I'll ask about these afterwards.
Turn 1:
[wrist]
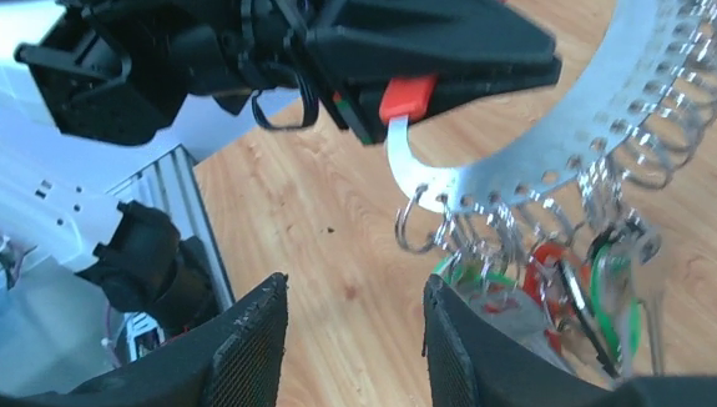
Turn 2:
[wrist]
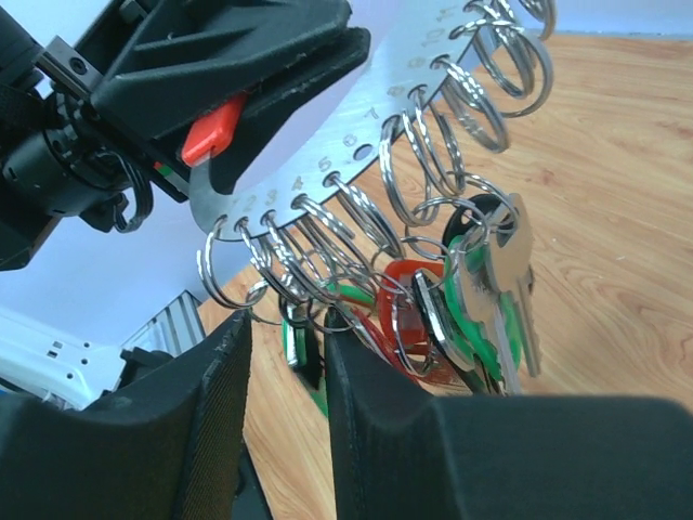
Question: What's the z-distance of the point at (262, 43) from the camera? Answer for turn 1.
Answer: It's about 244 millimeters away.

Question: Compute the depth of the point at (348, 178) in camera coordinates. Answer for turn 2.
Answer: That's 99 millimeters.

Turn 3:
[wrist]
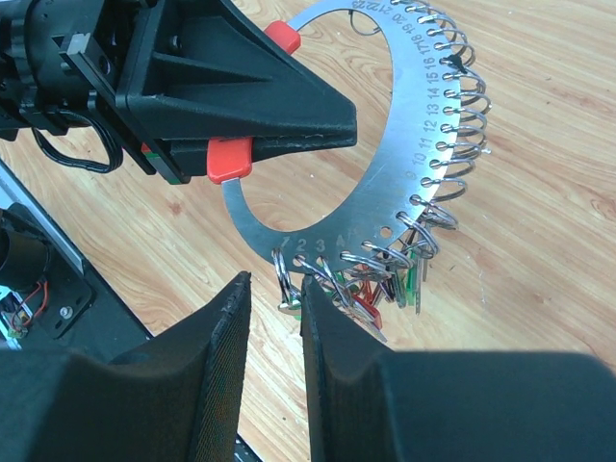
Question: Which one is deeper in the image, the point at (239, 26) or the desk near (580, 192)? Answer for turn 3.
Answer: That's the desk near (580, 192).

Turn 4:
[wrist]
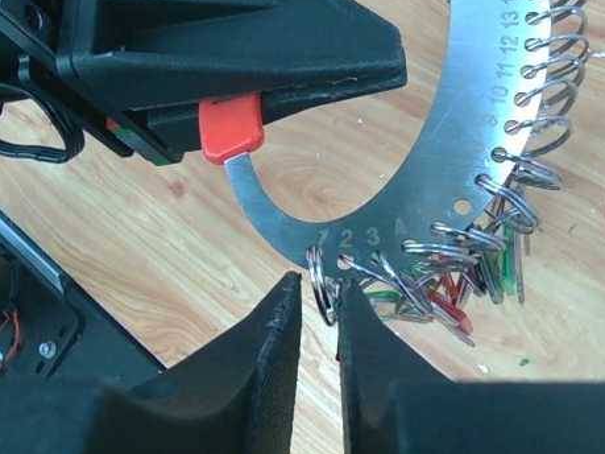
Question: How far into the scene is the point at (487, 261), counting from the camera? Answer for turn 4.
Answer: 136 millimeters.

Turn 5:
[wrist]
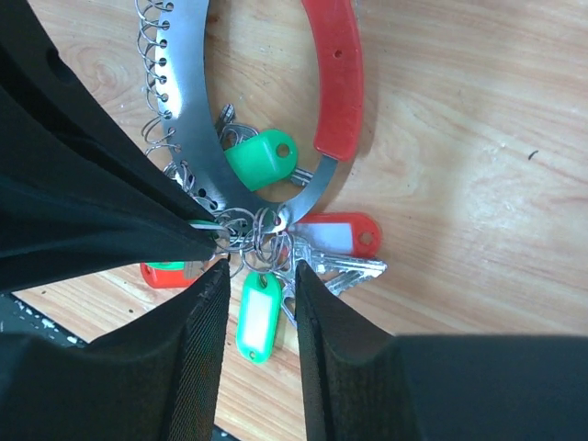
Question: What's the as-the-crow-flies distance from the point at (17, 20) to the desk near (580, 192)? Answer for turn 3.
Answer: It's about 416 millimeters.

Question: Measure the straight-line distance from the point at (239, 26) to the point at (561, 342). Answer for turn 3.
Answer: Around 335 millimeters.

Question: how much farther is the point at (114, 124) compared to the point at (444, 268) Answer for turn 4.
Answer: My estimate is 37 millimeters.

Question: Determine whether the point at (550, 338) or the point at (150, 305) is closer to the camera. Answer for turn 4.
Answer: Looks like the point at (550, 338).

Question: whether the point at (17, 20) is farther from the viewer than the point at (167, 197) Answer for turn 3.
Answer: no

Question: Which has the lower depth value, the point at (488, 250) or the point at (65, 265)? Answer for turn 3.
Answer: The point at (488, 250), I think.

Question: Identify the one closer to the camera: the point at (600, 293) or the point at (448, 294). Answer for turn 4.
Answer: Pretty sure it's the point at (448, 294).

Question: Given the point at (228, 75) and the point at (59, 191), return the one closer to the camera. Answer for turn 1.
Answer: It looks like the point at (228, 75) is nearer.

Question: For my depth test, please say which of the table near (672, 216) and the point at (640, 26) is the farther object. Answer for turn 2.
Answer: The point at (640, 26), it's more distant.

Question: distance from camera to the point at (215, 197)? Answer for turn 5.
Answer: I'd estimate 178 millimeters.

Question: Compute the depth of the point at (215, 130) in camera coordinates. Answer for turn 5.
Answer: About 183 millimeters.

